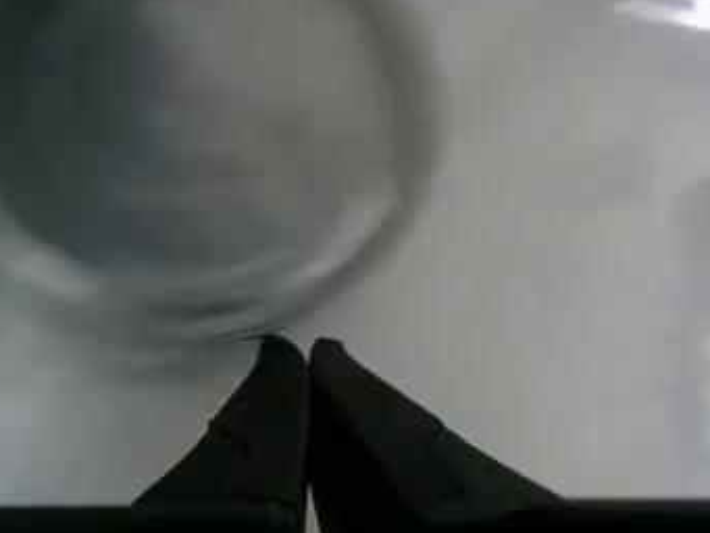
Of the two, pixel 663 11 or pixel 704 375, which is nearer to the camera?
pixel 704 375

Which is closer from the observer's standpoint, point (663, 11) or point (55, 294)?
point (55, 294)

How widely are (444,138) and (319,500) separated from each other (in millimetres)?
88

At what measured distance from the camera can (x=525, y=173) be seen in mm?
160

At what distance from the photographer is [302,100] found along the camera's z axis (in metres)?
0.139

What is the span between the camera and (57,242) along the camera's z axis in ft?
0.371

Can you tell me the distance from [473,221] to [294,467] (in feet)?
0.305

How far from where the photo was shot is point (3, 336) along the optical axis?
0.347ft

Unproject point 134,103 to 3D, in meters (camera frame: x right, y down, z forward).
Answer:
(-0.043, -0.032, 0.125)

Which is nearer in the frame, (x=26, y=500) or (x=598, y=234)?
(x=26, y=500)

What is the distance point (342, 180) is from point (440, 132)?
0.091 feet

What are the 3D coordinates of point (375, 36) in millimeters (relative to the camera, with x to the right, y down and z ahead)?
(4, -51, 152)

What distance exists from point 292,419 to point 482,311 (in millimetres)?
75

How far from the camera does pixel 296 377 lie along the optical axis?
0.294 ft

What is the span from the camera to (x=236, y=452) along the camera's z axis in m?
0.067

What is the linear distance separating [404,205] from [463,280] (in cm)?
1.9

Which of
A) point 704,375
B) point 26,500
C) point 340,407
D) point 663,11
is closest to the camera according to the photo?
point 340,407

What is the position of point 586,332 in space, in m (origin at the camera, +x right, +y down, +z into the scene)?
(0.048, 0.014, 0.154)

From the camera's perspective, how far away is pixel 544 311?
151 millimetres

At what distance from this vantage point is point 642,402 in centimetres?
15.4

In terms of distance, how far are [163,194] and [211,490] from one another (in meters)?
0.075

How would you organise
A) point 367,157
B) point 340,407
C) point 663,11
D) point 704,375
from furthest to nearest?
point 663,11 → point 704,375 → point 367,157 → point 340,407

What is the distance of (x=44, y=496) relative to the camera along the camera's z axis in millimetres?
104
